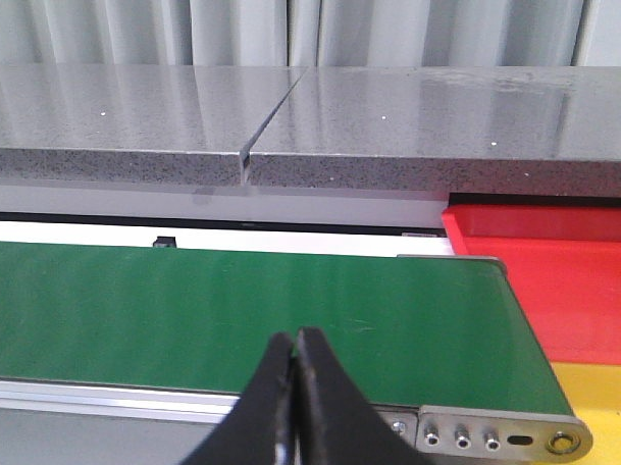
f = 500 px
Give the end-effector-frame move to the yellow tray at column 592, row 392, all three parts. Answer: 0.192 m to the right, 0.142 m down and 0.177 m forward
